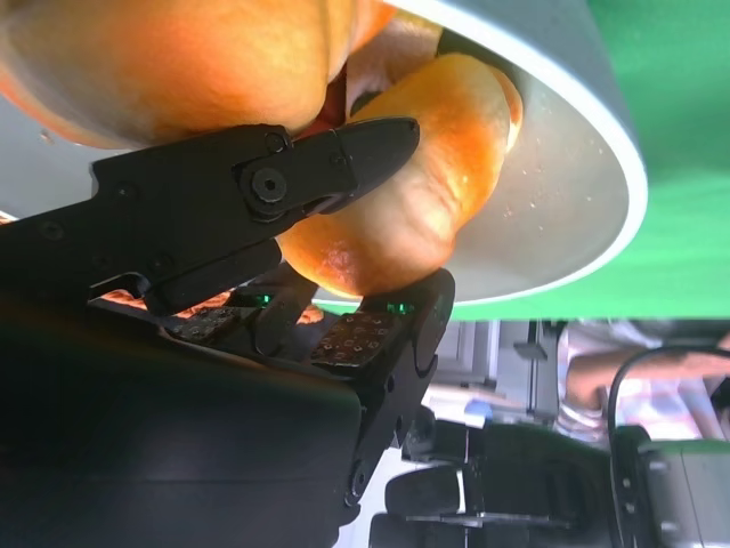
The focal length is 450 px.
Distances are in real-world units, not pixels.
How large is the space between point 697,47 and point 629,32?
2.7 cm

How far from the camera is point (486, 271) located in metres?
0.189

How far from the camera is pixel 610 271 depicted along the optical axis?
0.390 metres

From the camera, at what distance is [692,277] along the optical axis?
38.5 cm

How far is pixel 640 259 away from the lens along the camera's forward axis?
0.361m

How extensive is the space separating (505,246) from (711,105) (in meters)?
0.109

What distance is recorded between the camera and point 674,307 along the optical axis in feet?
1.555

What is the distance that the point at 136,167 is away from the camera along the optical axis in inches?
2.68

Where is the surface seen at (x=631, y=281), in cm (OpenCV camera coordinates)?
(24.2, 0.8, 40.9)

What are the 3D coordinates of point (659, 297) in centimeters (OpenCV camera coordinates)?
(29.3, 2.5, 44.5)

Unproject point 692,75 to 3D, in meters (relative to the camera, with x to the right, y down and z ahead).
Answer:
(0.128, -0.078, 0.174)

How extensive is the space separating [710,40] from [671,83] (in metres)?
0.022

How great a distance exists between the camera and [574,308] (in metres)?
0.511

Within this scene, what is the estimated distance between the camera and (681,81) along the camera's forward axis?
0.177m

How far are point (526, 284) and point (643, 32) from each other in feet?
0.324

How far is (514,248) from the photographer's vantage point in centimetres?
17.8
